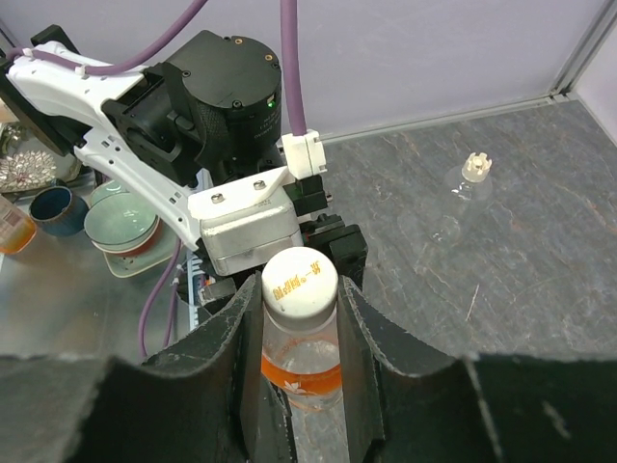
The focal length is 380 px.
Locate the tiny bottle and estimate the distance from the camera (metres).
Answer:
[462, 188], 0.539 metres

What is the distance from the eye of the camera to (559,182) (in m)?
0.696

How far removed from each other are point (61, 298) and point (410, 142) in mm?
708

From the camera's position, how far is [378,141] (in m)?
0.771

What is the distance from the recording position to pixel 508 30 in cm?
70.5

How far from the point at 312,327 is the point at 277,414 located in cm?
45.5

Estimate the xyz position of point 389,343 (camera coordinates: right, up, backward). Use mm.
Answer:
(18, -25, -83)

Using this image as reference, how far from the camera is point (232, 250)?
16.5 cm

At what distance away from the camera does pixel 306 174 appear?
17.0 cm

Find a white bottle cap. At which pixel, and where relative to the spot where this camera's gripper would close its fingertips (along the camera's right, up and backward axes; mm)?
[300, 280], offset (-1, 3, 10)

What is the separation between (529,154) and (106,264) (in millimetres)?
821

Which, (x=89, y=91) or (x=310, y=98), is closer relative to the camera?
(x=89, y=91)

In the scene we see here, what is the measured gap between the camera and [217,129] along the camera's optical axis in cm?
22.1

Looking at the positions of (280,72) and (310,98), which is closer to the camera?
(280,72)

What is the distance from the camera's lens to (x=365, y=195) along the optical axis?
708 mm

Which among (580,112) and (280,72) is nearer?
(280,72)

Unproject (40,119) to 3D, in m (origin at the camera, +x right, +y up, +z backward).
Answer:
(-0.291, 0.124, -0.408)

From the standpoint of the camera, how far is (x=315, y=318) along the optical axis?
136 mm

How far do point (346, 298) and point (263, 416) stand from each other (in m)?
0.487
